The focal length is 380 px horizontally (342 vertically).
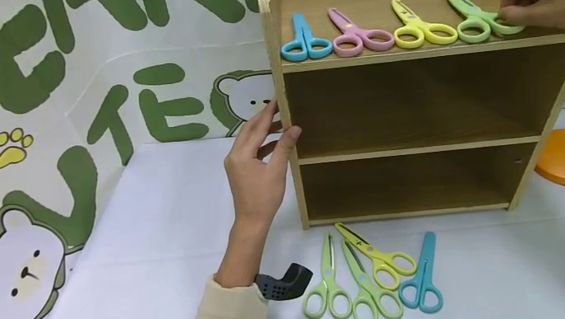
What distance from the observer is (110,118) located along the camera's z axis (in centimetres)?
67.8

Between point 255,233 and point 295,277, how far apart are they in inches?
2.64

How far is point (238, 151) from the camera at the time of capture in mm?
424

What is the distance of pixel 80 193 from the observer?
66.2 centimetres

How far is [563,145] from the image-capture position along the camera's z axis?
0.631 m

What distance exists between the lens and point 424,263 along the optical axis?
526 mm

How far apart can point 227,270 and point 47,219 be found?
1.155ft

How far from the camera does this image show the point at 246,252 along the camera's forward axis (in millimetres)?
407

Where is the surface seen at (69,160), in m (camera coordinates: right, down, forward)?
(-0.332, 0.001, 0.614)

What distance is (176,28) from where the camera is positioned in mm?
635

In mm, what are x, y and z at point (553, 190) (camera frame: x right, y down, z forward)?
(428, 54, 592)

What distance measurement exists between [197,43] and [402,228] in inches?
18.77

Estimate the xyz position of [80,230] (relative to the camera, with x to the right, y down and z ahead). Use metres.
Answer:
(-0.327, 0.126, 0.650)

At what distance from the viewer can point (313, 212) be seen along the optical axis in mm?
663

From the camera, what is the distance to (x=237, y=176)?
419 mm
